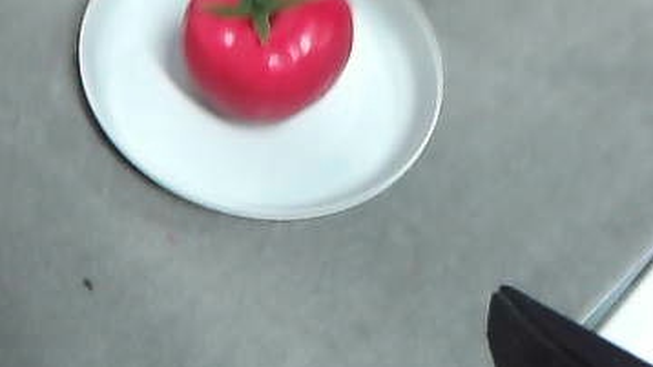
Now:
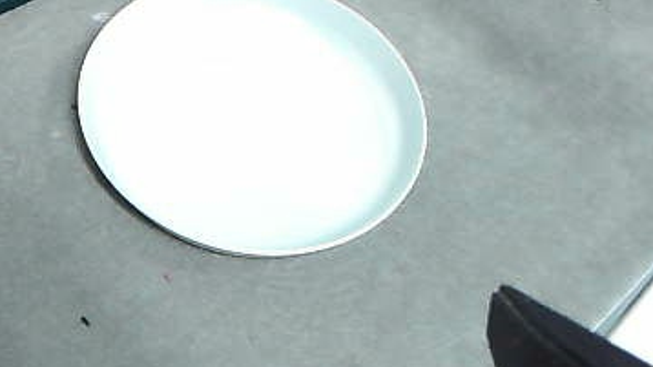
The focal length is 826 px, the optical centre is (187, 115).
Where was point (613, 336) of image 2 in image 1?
[627, 305]
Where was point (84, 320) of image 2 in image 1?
[87, 283]
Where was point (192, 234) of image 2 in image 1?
[197, 195]
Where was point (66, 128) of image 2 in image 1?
[67, 84]
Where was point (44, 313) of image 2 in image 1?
[46, 275]
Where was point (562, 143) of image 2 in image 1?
[582, 99]
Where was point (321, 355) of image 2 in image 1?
[330, 319]
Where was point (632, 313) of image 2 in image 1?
[648, 276]
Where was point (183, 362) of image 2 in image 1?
[188, 326]
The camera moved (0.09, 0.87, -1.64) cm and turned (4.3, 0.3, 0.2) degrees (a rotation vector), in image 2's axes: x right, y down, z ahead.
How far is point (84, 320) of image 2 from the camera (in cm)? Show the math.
In image 1: (87, 283)
Lens distortion: small
Without the rotation = (87, 283) rotated by (-4.3, -0.3, -0.2) degrees = (81, 349)
Disparity in y = 349 - 320 = 29 px
Pixels from centre = 349 - 115 = 234 px
Depth = (focal length × move down - pixels from centre × move ahead) / disparity = (826 × 0.87 - 234 × (-1.64)) / 29 = (718.62 - (-383.76)) / 29 = 1102.38 / 29 = 38.0 cm
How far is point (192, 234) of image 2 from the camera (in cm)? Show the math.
In image 1: (197, 195)
Lens distortion: small
Without the rotation = (197, 195) rotated by (-4.3, -0.3, -0.2) degrees = (193, 258)
Disparity in y = 258 - 234 = 24 px
Pixels from centre = 258 - 115 = 143 px
Depth = (focal length × move down - pixels from centre × move ahead) / disparity = (826 × 0.87 - 143 × (-1.64)) / 24 = (718.62 - (-234.52)) / 24 = 953.14 / 24 = 39.7 cm
